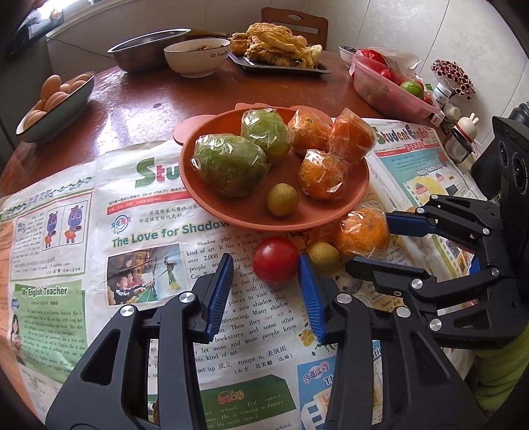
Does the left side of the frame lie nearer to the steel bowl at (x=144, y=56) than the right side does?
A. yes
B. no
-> A
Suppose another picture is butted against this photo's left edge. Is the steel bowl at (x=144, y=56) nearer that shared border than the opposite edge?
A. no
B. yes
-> B
